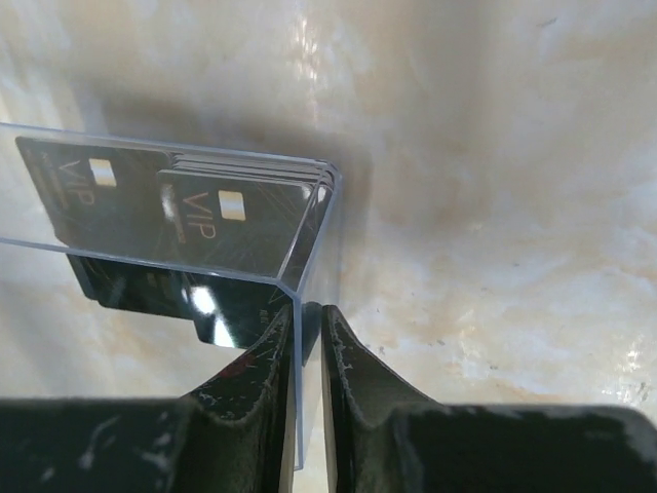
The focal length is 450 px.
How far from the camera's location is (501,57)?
114 millimetres

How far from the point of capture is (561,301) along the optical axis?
147mm

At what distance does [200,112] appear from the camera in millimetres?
163

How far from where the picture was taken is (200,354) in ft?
0.872

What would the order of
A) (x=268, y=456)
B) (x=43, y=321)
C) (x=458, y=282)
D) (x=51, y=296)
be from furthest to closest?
(x=43, y=321) > (x=51, y=296) > (x=458, y=282) > (x=268, y=456)

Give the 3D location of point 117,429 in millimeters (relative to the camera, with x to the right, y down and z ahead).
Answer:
(-15, 13, 31)

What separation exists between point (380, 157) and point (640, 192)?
0.239 feet

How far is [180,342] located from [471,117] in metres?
0.214

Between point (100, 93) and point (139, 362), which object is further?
point (139, 362)

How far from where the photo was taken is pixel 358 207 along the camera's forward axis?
15.8 cm

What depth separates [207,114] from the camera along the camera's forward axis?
16.2 centimetres

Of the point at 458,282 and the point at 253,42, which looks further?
the point at 458,282

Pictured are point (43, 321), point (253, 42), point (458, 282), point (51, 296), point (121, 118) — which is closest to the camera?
point (253, 42)

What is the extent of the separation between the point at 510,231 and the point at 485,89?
0.045 m

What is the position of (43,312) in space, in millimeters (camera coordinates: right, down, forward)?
(-214, 50, 327)

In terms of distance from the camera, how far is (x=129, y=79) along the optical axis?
0.551ft

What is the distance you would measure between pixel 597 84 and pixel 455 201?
49 mm

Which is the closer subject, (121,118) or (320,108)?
(320,108)

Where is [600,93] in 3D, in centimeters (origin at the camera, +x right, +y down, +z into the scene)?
(6.7, -3.8, 11.0)

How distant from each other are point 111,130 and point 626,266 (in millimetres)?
198

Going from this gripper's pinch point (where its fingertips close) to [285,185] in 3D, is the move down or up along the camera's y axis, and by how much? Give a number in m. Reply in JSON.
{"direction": "up", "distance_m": 0.043}

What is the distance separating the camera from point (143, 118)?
176 millimetres

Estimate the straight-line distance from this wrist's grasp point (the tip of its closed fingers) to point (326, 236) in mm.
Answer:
31

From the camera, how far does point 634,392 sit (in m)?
0.155

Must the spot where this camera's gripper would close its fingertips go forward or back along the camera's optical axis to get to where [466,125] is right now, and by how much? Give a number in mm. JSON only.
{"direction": "back", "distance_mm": 21}

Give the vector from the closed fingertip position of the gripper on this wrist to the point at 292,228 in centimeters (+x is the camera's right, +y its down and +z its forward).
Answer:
(-0.7, -2.8, 1.1)

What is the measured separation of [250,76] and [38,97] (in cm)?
11.5
